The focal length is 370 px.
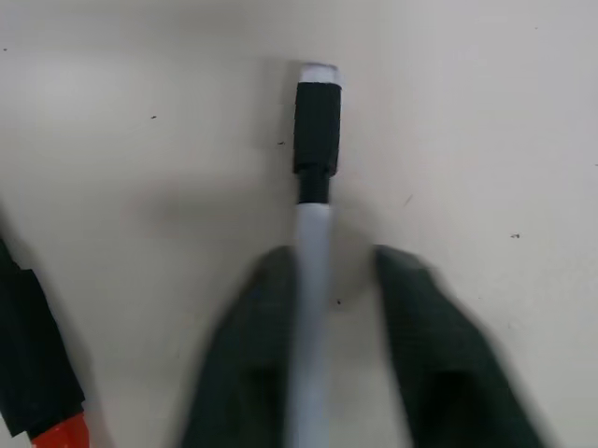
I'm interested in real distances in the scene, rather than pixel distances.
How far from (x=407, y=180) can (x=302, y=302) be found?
4.8 cm

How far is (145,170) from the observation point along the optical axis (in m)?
0.109

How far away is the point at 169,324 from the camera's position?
0.103 meters

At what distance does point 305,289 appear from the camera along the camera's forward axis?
0.303ft

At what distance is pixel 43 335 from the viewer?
104mm

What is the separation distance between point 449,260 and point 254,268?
5.8 centimetres

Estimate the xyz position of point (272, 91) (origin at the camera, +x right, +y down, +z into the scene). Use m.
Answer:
(-0.008, -0.041, 0.111)

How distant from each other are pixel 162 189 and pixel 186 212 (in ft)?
0.034

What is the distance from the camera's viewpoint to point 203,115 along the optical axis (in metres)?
0.110

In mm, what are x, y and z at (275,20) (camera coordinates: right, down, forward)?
(-7, -65, 114)

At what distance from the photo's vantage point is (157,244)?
0.346 ft

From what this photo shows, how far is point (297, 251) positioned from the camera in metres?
0.096

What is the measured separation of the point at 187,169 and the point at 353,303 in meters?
0.062

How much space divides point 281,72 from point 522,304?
0.325 feet

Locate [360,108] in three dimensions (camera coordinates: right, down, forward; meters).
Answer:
(0.019, -0.035, 0.111)

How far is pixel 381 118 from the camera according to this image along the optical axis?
0.110 m

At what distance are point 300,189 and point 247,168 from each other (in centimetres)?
1.8

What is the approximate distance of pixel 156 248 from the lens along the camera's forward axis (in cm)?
10.5
